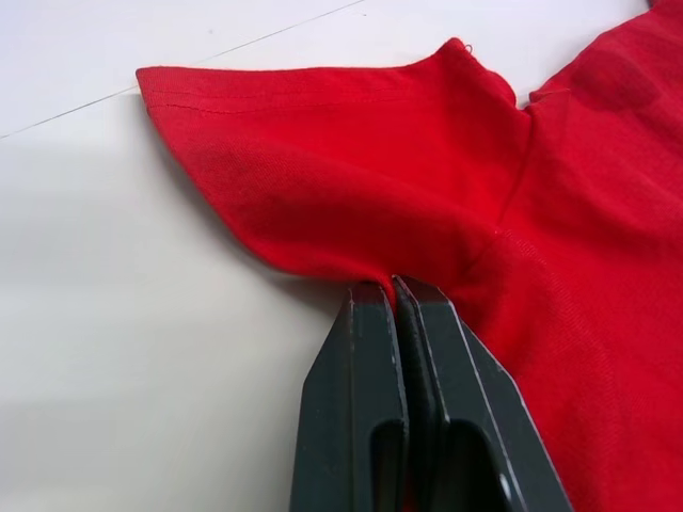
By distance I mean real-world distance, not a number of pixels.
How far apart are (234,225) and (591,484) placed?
0.086 meters

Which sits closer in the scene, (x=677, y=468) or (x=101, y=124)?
(x=677, y=468)

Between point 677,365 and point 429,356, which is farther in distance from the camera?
point 677,365

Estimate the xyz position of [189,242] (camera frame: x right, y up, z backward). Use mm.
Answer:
(-37, 3, -102)

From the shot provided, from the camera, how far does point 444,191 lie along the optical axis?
0.112m

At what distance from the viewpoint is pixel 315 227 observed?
0.094 meters

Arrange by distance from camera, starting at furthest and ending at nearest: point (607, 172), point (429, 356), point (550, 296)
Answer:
1. point (607, 172)
2. point (550, 296)
3. point (429, 356)

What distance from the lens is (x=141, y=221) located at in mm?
100

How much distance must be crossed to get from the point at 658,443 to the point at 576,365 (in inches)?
0.91

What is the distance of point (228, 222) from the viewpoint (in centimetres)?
9.5

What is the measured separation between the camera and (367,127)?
0.121 metres

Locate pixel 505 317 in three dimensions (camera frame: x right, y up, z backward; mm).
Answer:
(34, -13, -87)

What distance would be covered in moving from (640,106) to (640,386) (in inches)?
4.54

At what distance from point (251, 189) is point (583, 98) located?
0.131 m

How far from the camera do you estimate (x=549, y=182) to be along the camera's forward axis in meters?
0.119

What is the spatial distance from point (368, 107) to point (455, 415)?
3.71 inches

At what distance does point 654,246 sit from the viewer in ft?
0.377

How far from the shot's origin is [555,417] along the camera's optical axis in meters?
0.077

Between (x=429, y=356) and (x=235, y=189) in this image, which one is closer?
(x=429, y=356)

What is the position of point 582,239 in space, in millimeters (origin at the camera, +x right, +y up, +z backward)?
(66, 4, -113)

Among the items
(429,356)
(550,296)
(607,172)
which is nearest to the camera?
(429,356)

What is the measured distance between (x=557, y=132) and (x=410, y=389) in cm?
10.3

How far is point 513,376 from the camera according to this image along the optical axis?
0.081 metres
